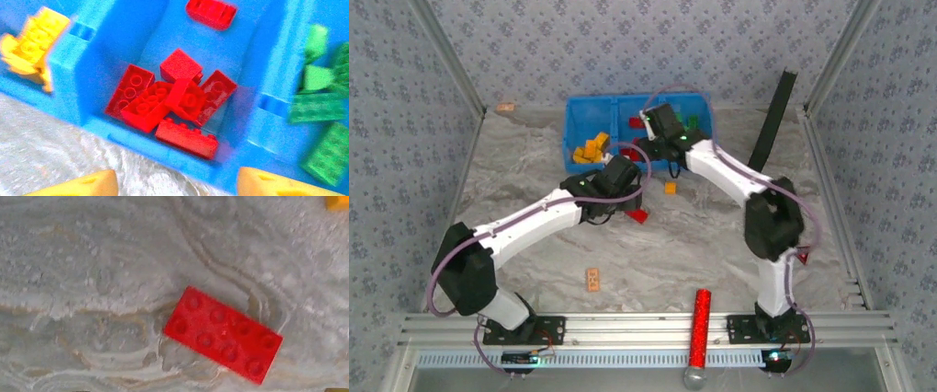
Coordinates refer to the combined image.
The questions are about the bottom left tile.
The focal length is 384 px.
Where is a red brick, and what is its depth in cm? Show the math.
Location: (223, 334)
Edges: (174, 308), (272, 361)
Span in pixels = √((272 − 174)² + (361 − 308)²) = 111 px
Actual span ≈ 6.4 cm
Distance from the camera = focal length × actual span / span in pixels = 384 × 6.4 / 111 = 22.1 cm
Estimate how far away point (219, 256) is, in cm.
24.5
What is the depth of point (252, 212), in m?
0.253
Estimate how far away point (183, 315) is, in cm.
21.7
